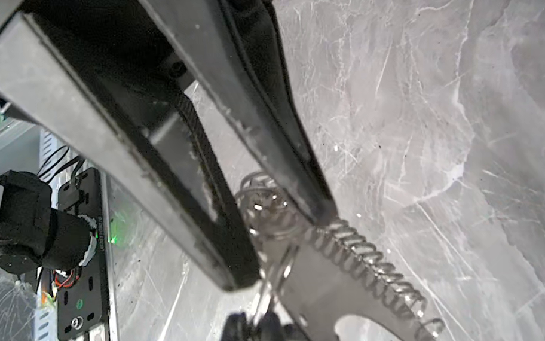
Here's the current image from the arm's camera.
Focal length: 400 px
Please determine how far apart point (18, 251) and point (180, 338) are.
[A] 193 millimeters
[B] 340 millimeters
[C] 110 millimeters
[A]
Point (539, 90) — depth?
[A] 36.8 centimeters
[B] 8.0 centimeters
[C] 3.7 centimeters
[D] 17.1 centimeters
[A]
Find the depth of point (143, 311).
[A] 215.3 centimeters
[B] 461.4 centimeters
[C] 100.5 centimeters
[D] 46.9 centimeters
[D]
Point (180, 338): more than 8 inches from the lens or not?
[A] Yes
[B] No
[A]
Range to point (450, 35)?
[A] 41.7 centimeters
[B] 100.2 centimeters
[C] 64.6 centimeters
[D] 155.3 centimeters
[A]
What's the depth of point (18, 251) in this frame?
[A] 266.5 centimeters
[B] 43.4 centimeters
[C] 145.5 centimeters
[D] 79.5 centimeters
[B]
